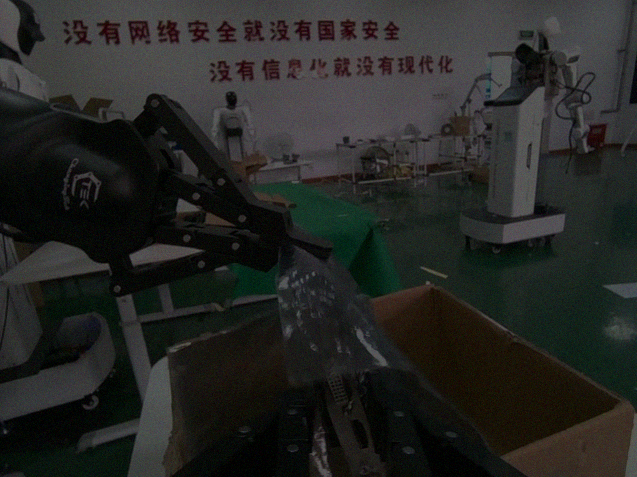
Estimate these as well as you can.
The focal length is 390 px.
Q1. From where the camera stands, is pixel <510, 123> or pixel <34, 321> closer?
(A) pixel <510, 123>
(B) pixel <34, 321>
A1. B

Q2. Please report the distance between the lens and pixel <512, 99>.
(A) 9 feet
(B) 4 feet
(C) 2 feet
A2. A

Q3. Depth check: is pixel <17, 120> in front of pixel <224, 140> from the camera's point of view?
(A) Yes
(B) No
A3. A

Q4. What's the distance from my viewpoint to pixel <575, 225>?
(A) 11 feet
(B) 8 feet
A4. A

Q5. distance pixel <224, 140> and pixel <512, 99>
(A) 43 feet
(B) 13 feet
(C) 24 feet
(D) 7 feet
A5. B

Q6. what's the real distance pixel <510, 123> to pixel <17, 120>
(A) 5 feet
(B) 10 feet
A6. B

